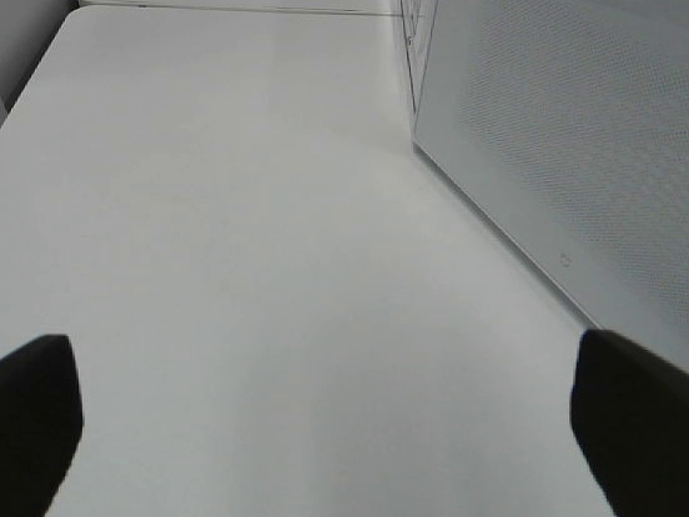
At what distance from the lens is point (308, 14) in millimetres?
639

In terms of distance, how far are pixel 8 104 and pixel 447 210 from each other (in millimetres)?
426

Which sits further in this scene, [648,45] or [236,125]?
[236,125]

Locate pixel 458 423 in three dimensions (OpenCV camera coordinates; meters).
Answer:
(0.063, 0.092, 0.354)

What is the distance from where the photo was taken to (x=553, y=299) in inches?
16.24

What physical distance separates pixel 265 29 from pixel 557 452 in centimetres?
47.4

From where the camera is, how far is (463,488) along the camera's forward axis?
33.2 centimetres

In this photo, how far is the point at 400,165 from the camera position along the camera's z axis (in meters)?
0.49

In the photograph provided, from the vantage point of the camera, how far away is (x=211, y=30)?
61.1 cm

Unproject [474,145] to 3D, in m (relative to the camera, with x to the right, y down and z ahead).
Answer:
(0.092, -0.080, 0.435)

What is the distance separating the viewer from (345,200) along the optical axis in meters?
0.46

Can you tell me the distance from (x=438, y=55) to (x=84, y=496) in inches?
13.82

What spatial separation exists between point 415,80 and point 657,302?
0.27m

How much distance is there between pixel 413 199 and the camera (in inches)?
18.41

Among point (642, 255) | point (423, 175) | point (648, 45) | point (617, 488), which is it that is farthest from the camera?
point (423, 175)

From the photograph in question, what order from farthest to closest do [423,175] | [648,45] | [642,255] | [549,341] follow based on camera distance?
[423,175], [549,341], [642,255], [648,45]

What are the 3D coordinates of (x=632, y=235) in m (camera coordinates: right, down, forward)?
(0.155, -0.013, 0.340)

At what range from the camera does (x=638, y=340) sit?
14.40 inches

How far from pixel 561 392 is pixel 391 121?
26.5 cm

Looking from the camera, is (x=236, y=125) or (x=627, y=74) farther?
(x=236, y=125)

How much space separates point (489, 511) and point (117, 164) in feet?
1.17

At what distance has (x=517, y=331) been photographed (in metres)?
0.39

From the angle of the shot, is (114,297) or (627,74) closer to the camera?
(627,74)
